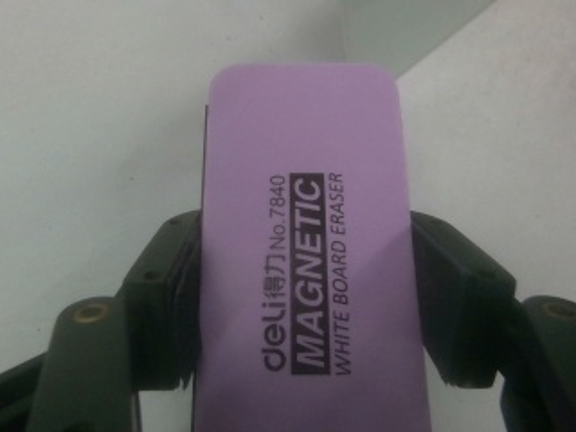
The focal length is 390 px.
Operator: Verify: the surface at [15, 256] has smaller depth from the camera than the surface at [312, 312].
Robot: No.
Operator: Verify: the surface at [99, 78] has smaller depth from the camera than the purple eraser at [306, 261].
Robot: No.
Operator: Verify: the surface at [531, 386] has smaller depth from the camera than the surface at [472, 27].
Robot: Yes.
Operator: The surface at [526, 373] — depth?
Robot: ~0.064 m.
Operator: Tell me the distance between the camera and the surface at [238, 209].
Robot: ~0.079 m.
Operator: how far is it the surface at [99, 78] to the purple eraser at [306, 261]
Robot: ~0.151 m.
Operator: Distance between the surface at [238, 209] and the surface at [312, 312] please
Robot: ~0.025 m.
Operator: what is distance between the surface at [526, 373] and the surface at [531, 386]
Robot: ~0.002 m.
